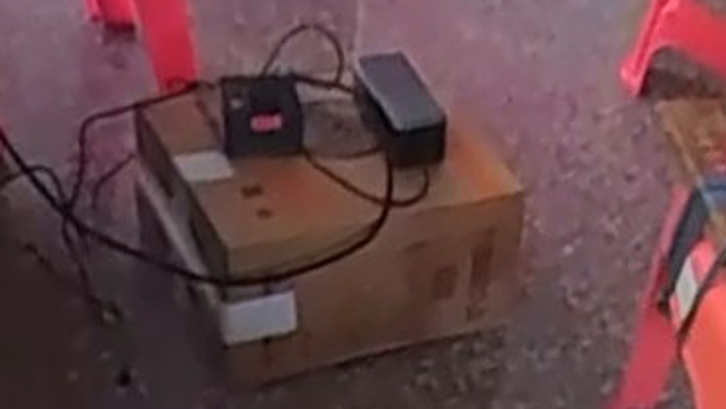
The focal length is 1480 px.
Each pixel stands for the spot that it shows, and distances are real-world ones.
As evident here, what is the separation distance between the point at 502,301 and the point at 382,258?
0.538 feet

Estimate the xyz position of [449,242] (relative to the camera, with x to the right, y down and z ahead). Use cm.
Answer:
(8.0, 3.6, 136.5)

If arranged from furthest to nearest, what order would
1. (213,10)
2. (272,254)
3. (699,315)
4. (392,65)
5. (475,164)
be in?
1. (213,10)
2. (475,164)
3. (392,65)
4. (272,254)
5. (699,315)

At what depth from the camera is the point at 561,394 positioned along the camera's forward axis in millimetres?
1386

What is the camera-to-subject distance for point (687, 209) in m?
1.072

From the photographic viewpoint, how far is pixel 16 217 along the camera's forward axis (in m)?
1.378

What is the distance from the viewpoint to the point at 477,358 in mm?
1410

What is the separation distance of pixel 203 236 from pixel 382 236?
15.9 cm

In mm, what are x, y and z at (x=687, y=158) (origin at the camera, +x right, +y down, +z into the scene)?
(244, -35, 1104)

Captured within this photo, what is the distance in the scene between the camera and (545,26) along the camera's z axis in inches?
82.56

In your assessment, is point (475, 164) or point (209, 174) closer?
point (209, 174)

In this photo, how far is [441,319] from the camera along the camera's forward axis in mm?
1410

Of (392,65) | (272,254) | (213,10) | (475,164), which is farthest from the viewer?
(213,10)

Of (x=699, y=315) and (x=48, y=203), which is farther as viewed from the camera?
(x=48, y=203)

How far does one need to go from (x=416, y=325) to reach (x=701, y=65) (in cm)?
72.5

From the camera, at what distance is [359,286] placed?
1332 millimetres

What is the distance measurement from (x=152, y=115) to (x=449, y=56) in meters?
0.632

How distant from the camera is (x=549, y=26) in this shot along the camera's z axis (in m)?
2.088

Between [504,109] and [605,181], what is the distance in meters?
0.191

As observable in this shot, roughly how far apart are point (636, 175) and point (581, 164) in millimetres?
65

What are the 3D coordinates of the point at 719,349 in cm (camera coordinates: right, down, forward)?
(24.3, 9.8, 99.6)

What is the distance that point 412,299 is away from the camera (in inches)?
54.29

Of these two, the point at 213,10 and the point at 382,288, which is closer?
the point at 382,288
